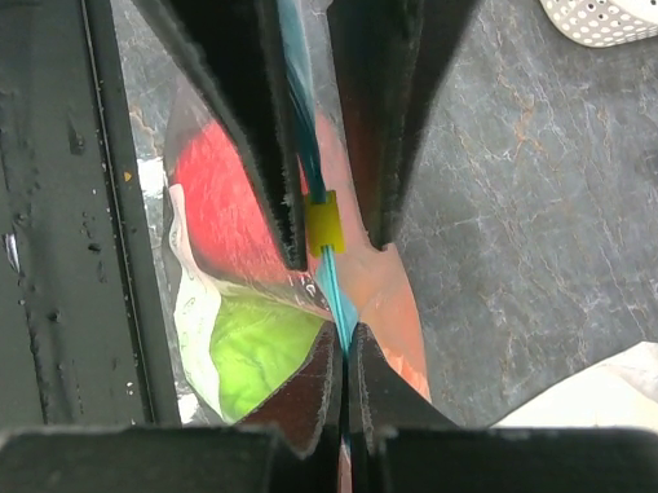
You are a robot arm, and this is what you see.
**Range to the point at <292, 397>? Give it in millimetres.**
90

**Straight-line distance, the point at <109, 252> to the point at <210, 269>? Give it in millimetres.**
172

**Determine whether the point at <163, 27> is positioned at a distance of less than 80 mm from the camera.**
Yes.

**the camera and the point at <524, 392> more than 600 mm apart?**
No.

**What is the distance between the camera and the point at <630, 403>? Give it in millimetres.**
373

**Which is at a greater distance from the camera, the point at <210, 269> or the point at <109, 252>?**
point at <109, 252>

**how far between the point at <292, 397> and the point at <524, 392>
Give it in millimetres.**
350

